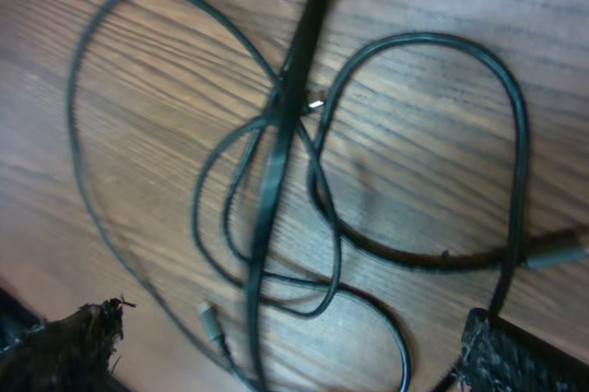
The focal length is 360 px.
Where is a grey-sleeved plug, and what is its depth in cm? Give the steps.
Location: (205, 309)
Opposite edges: (203, 302), (218, 340)
Apparent size = √((218 − 203)² + (340 − 302)²) = 41 px
True size ≈ 3.0 cm
Distance from the camera = focal length × true size ÷ apparent size = 360 × 3.0 ÷ 41 = 26.3 cm
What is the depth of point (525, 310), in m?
0.167
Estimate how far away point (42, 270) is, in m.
0.367
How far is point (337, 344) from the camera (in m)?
0.225
